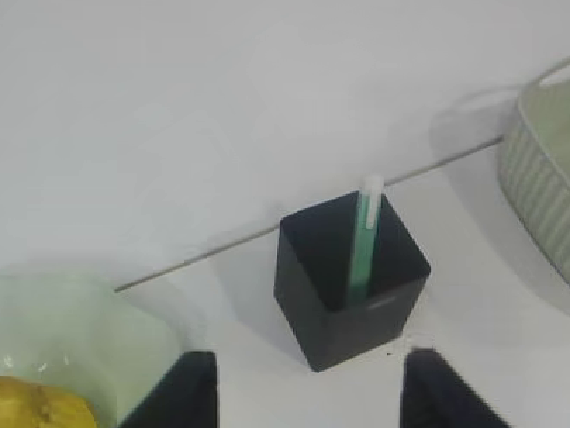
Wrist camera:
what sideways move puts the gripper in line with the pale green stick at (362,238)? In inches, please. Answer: About 1.4 inches right.
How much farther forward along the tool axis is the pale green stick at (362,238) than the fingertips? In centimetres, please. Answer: Approximately 30.4 centimetres.
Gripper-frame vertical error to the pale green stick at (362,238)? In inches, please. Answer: Move the gripper 3.8 inches down.
